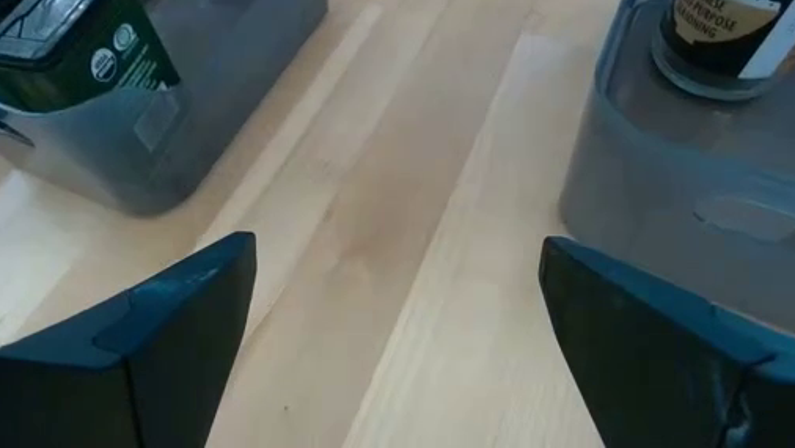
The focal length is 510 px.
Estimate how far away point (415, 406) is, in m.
0.178
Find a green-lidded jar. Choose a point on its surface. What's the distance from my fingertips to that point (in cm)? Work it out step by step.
Where the fingertips would meet: pixel (399, 259), depth ≈ 11.0 cm
Green-lidded jar: pixel (73, 47), depth ≈ 18.8 cm
Ahead = object depth − fingertip depth = 18.8 − 11.0 = 7.8 cm
Right of the fingertips ≈ -11.4 cm
Down from the fingertips ≈ -6.5 cm
Straight-line distance = √(ahead² + right² + down²) = √(7.8² + (-11.4)² + (-6.5)²) = 15.3 cm
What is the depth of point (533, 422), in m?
0.171
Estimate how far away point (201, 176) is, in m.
0.241
